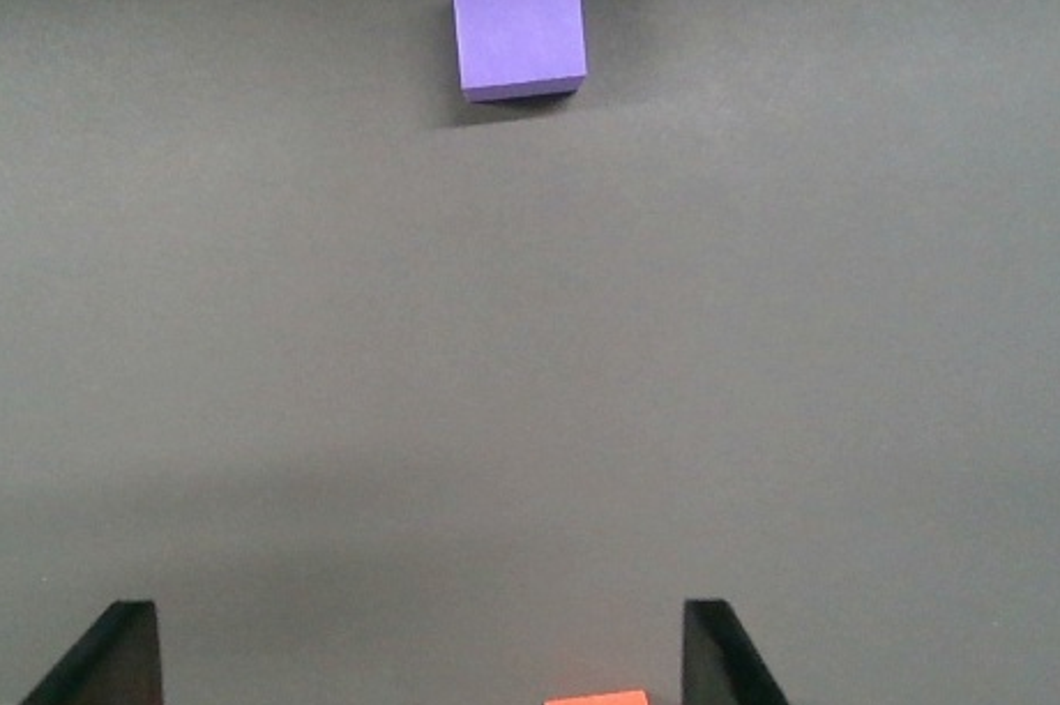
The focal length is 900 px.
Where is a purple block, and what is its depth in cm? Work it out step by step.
Pixel: (519, 19)
Edge pixels: (458, 31), (582, 20)
Size in pixels = √((582 - 458)² + (31 - 20)²) = 124 px
Actual size ≈ 6.0 cm
Distance = focal length × actual size / size in pixels = 900 × 6.0 / 124 = 43.5 cm
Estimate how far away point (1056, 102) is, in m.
0.476
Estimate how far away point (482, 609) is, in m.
0.528
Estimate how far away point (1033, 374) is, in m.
0.494
